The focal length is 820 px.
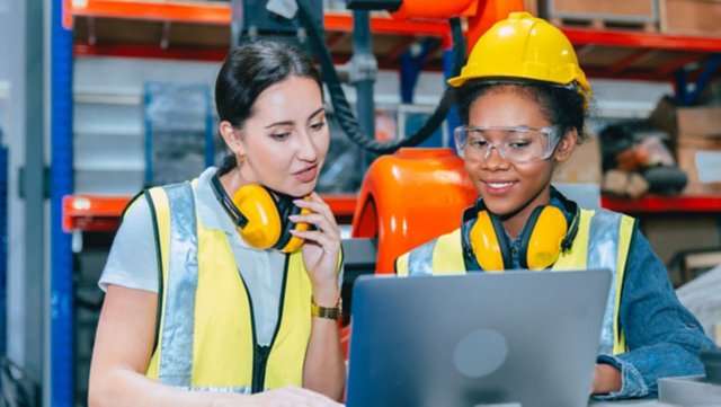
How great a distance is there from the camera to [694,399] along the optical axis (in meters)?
1.24

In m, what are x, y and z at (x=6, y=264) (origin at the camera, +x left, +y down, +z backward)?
(1.85, 0.32, -4.29)

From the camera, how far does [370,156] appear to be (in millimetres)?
3457

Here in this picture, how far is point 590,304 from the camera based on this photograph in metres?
1.10

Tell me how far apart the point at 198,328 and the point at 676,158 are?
3.39 m

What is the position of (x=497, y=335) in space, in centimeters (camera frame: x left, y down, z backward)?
(-18, 17, -108)

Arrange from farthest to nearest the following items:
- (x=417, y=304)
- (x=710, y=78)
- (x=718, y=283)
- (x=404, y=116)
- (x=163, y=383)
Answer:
(x=710, y=78) → (x=404, y=116) → (x=718, y=283) → (x=163, y=383) → (x=417, y=304)

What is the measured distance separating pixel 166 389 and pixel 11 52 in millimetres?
3569

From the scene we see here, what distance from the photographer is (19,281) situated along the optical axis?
170 inches

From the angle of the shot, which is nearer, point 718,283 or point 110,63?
point 718,283

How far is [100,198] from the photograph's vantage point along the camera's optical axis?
3.53m

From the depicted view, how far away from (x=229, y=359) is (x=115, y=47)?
3075 mm

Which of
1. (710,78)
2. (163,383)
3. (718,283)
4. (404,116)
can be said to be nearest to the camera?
(163,383)

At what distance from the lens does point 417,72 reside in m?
4.55

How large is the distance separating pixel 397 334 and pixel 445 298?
0.25 feet

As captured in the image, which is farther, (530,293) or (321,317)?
(321,317)

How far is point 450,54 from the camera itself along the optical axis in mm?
3980

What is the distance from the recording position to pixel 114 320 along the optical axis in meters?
1.59

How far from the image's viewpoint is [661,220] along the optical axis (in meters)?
4.46

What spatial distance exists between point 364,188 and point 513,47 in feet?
2.21

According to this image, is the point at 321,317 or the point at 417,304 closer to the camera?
the point at 417,304

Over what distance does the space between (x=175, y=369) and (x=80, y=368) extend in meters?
2.33

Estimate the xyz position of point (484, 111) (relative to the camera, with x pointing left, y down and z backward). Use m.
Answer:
(-0.28, -0.21, -1.86)
